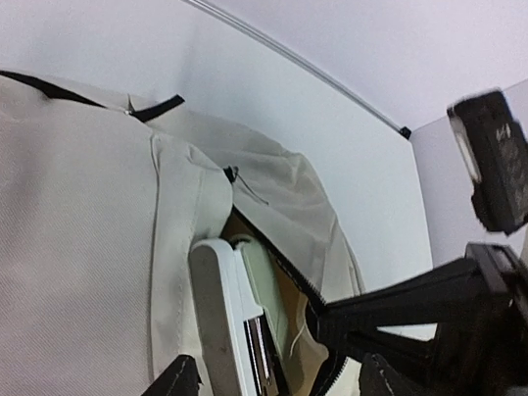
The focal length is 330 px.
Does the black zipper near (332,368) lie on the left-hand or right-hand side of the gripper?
Pretty sure it's right.
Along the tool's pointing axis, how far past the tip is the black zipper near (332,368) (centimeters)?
3.8 cm forward.
